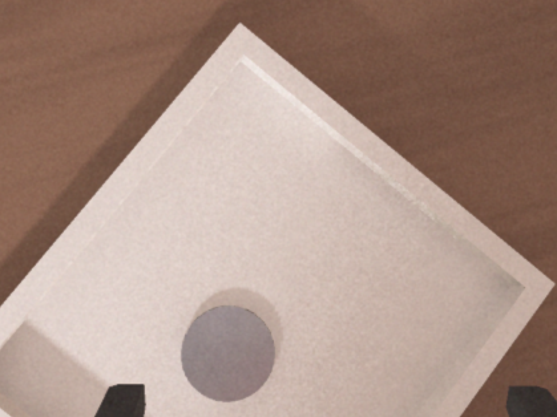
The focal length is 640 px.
Seen from the camera, the spot at pixel (49, 294) lies at a depth of 16.1 centimeters.
The range from the camera to the coin at (227, 353) is 16.6 centimeters.
The tray at (278, 247) lies at roughly 17.0 centimeters from the camera.
From the tray at (278, 247) to the coin at (227, 353) it is 3.0 centimeters.
As the crow flies, the spot at pixel (309, 40) to the spot at pixel (126, 47) is 4.9 centimeters.
distance from the spot at pixel (398, 77) to the spot at pixel (313, 148) is roughly 3.2 centimeters
By my estimate, the spot at pixel (398, 77) is 17.9 centimeters from the camera.
